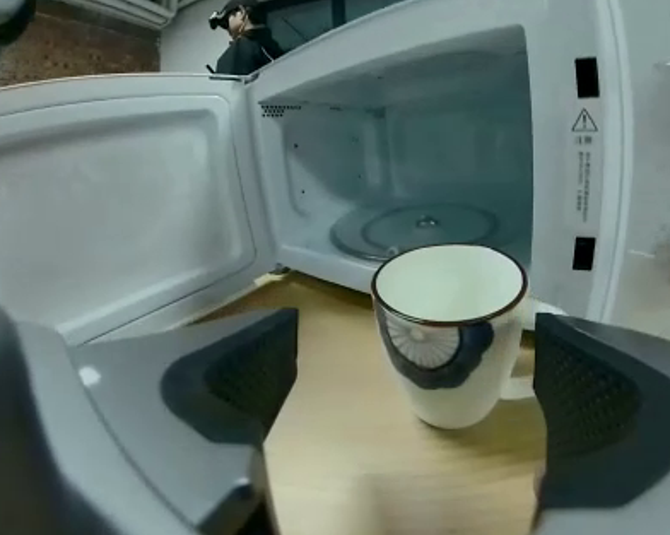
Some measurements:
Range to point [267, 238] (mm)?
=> 327mm
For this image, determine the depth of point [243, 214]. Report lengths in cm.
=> 30.2cm
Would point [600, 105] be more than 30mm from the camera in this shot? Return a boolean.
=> True
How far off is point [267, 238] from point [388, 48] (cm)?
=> 25.1cm
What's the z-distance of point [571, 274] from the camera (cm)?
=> 11.6cm
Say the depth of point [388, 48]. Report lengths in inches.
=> 5.2in
